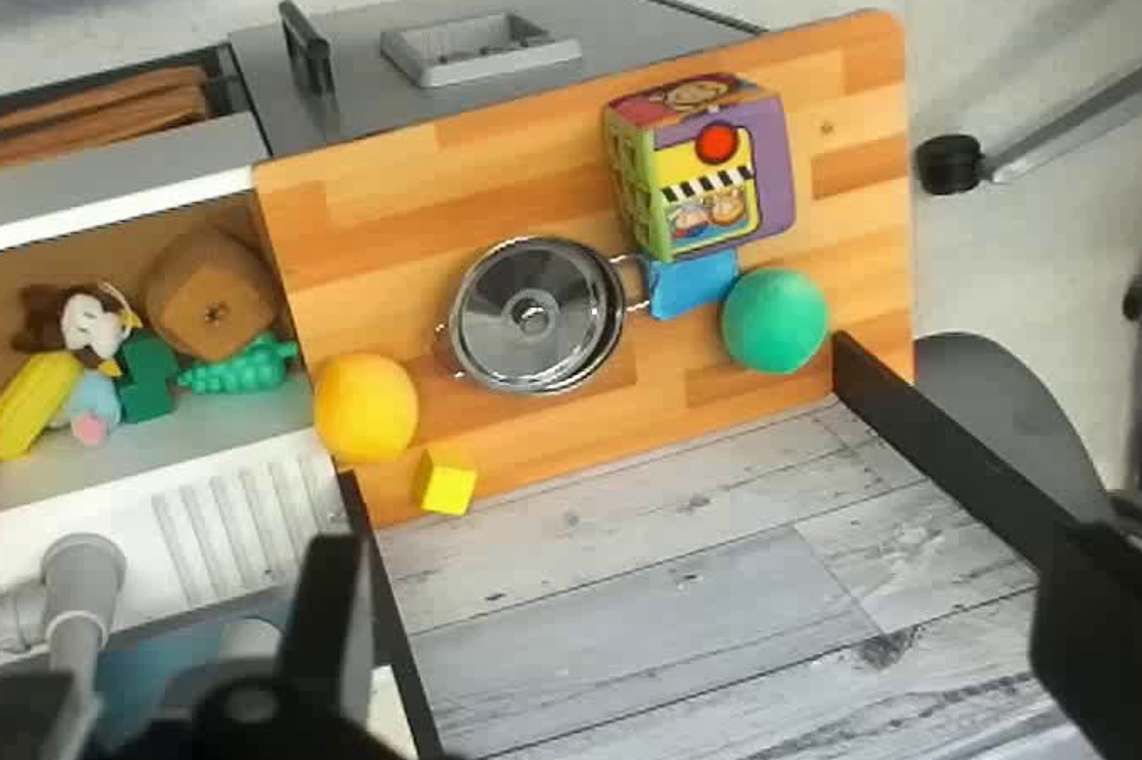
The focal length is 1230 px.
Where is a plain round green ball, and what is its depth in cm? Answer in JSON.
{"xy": [776, 323], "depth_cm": 74.1}
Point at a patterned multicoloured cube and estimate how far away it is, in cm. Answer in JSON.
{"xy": [700, 172], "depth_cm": 68.4}
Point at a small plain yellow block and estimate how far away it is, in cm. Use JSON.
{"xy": [446, 483], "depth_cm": 77.1}
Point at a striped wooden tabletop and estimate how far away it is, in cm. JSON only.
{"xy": [380, 222], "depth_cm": 70.3}
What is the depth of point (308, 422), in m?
0.757
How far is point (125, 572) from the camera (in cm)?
77.3
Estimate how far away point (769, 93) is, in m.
0.688
